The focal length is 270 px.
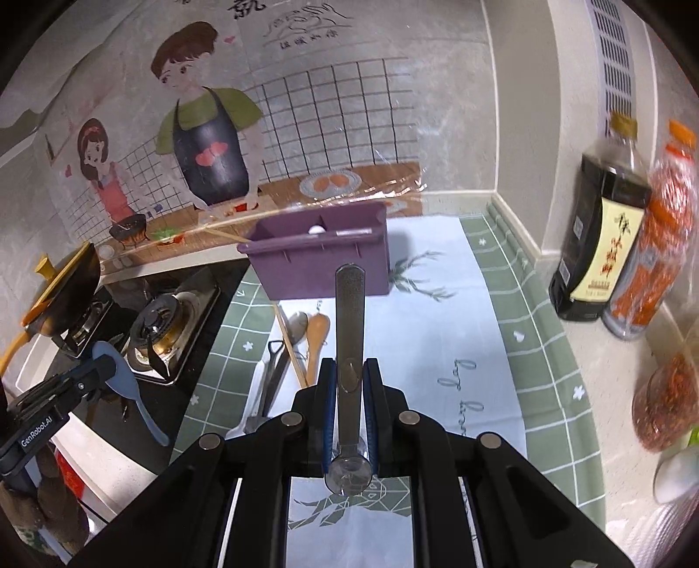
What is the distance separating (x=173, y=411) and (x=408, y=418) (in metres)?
0.338

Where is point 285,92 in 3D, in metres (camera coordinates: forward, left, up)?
(0.348, 0.107, 0.343)

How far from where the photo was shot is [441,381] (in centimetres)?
26.2

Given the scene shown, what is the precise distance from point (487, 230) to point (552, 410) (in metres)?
0.324

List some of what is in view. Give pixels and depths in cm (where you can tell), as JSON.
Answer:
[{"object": "white utensil", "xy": [251, 406], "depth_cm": 27.8}, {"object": "wok", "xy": [65, 289]}, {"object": "chili jar", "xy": [663, 401]}, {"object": "dark sauce bottle", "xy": [598, 236]}, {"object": "orange-capped bottle", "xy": [651, 254]}, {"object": "metal spoon", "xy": [349, 314], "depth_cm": 11.1}]

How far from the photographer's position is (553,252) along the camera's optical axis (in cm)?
28.5

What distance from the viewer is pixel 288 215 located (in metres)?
0.378

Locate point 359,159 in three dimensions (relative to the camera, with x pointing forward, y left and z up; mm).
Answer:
(430, -19, 242)

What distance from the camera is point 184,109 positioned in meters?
0.356

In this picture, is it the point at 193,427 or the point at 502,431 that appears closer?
the point at 502,431

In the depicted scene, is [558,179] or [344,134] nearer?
[558,179]

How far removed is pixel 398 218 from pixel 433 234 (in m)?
0.078

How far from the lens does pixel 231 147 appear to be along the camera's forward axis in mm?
423

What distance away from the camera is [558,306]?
275mm

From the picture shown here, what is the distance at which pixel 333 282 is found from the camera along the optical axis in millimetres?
358

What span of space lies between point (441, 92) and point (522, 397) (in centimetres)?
44.7

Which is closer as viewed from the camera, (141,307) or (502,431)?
(502,431)

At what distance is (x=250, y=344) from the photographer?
34.7cm
